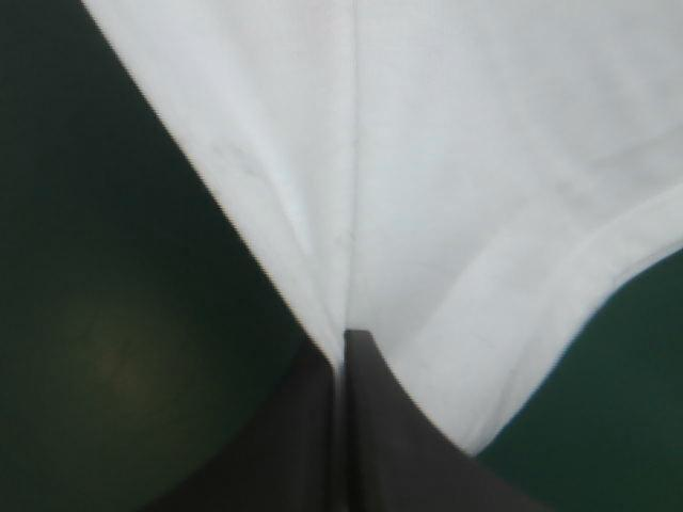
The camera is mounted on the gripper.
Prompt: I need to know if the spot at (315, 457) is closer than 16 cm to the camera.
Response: yes

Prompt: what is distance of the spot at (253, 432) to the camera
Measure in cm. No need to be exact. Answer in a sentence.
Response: The spot at (253, 432) is at a depth of 8 cm.

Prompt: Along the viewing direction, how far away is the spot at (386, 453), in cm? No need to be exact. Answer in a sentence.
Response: In this image, the depth of the spot at (386, 453) is roughly 7 cm.

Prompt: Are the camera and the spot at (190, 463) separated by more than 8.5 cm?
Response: yes

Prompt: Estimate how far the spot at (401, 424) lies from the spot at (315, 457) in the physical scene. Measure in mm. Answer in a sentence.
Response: The distance separating the spot at (315, 457) and the spot at (401, 424) is roughly 14 mm.

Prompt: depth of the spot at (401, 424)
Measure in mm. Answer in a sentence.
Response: Relative to the camera, the spot at (401, 424) sits at a depth of 79 mm.

